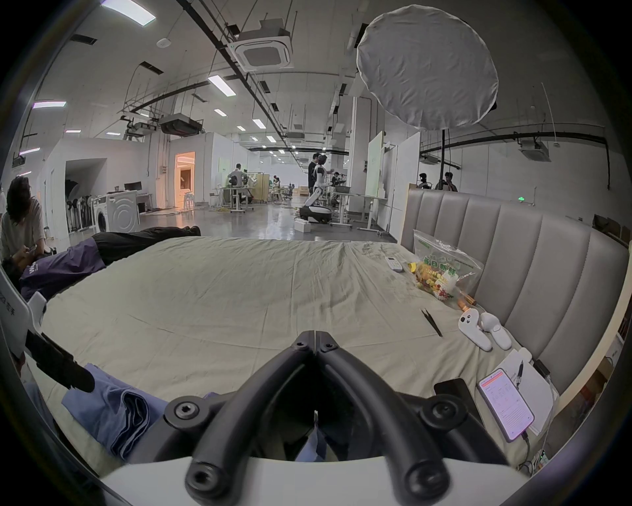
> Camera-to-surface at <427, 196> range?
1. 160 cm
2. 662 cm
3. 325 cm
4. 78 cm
4
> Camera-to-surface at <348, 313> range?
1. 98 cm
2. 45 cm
2
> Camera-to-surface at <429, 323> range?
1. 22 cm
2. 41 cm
2
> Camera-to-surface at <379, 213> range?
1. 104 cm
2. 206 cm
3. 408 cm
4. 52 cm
3
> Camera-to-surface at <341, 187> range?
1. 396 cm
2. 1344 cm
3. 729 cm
1
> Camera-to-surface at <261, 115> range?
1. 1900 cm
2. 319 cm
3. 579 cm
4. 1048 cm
3
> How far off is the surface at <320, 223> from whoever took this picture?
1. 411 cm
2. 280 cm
1
